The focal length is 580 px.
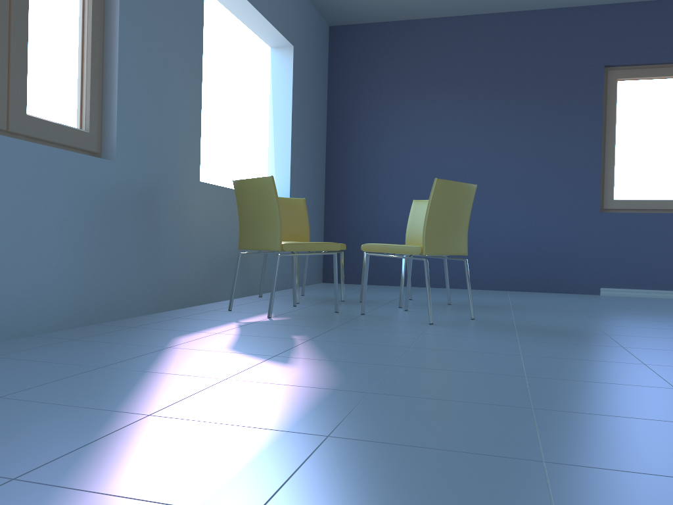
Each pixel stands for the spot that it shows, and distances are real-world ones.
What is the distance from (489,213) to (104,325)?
3.72m

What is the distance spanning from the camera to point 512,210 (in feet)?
17.1

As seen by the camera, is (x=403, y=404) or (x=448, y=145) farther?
(x=448, y=145)

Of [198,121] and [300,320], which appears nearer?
[300,320]

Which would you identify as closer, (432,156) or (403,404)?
(403,404)

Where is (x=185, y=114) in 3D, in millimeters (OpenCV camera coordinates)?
(-817, -746, 3158)

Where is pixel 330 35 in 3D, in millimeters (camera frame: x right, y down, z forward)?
(-61, -2113, 5670)

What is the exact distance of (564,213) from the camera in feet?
16.7

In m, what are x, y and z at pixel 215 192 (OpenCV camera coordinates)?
(-0.73, -0.36, 3.51)

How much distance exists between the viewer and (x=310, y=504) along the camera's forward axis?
0.82 m

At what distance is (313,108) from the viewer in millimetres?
5267

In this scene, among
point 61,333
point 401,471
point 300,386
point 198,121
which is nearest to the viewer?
point 401,471

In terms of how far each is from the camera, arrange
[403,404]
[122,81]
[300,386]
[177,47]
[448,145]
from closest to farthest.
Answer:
[403,404] < [300,386] < [122,81] < [177,47] < [448,145]

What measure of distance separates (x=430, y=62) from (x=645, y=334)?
354cm

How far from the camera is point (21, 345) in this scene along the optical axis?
6.45ft

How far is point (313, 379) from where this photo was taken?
5.20ft

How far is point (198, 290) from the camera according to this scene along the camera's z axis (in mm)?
3343

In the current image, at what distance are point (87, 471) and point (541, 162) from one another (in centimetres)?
491

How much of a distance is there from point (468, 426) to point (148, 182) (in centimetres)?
214

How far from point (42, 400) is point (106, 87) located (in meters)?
1.72

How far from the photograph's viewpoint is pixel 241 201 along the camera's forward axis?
307 cm

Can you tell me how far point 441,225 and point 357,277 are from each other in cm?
278

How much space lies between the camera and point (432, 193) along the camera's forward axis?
2.80m
